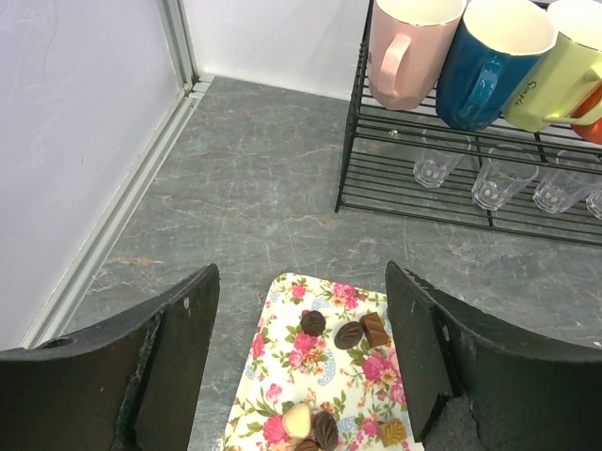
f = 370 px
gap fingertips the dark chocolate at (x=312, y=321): 27.6 centimeters
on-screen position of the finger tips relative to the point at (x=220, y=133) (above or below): below
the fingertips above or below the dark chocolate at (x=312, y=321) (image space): above
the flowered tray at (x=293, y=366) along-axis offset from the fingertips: 5.4 centimeters
